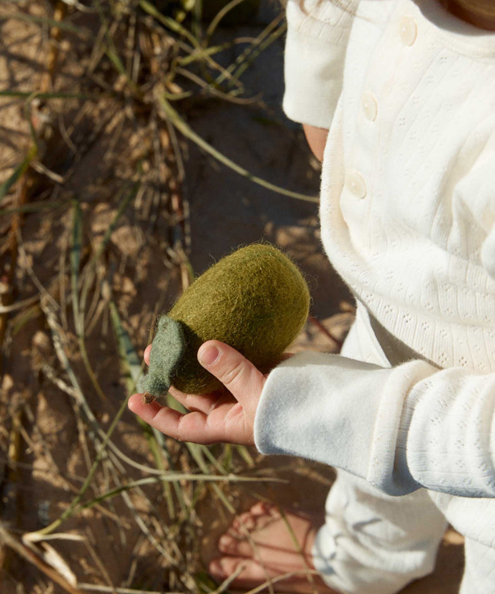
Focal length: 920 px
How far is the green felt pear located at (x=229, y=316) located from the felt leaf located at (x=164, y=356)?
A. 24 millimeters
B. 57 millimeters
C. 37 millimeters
C

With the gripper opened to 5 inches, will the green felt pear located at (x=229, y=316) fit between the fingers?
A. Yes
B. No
A

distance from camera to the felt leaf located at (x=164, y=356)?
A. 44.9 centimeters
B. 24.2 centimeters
A

